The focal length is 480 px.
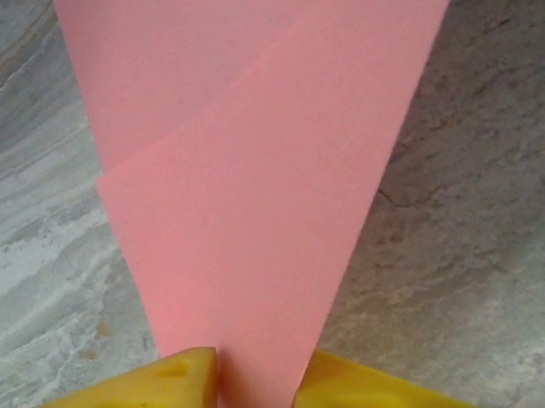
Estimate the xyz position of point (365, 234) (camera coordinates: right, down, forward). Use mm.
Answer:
(20, 7, 106)

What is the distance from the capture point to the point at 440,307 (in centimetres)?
10.3

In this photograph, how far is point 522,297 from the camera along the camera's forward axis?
3.96 inches

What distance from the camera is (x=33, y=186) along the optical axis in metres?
0.12

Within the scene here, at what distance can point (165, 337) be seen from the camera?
0.11 meters

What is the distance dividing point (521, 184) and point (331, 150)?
0.04 m

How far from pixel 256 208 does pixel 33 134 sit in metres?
0.06

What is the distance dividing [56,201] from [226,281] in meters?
0.05

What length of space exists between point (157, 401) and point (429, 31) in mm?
89

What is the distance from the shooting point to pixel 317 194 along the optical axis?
0.352ft

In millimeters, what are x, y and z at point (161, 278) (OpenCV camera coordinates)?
(-27, 18, 114)

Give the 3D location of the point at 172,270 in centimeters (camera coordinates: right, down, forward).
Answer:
(-2.4, 1.6, 11.3)

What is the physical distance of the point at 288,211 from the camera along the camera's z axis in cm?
10.8

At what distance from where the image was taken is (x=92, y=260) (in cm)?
11.7

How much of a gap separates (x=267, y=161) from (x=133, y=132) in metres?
0.04

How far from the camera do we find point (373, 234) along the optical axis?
0.346 feet

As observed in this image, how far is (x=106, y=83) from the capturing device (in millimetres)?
117

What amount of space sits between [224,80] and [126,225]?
4.3cm
